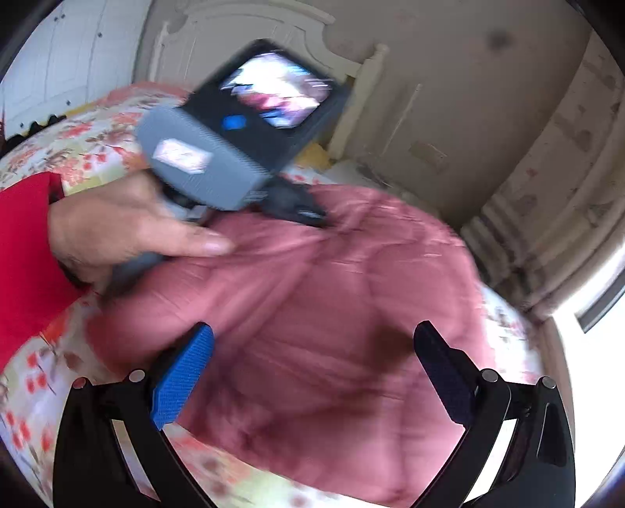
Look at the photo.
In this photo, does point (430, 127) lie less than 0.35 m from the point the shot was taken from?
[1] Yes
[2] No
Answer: 2
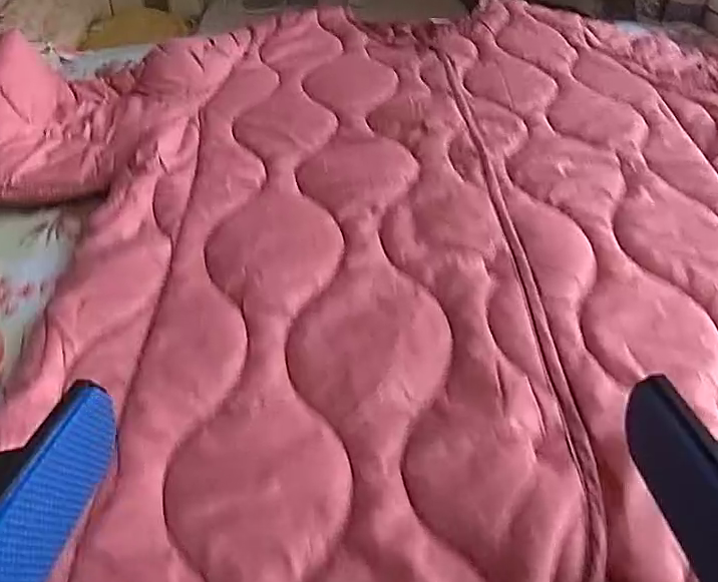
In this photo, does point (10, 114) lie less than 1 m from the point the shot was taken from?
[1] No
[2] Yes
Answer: 2
